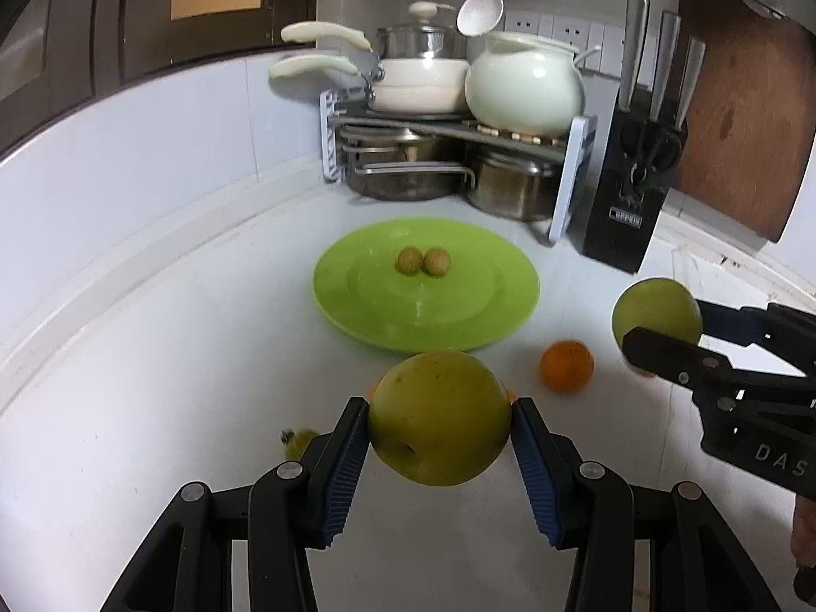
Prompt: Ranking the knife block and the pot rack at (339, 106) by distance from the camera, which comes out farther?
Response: pot rack

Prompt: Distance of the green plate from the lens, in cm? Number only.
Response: 33.2

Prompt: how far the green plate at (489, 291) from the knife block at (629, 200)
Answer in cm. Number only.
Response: 21.2

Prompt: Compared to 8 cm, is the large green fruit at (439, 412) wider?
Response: No

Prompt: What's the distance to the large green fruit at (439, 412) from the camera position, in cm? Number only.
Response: 9.8

